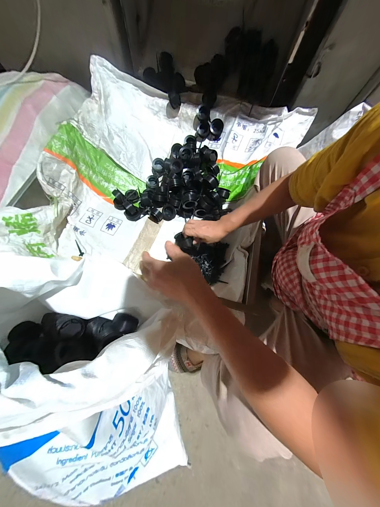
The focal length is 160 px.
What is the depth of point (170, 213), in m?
0.685
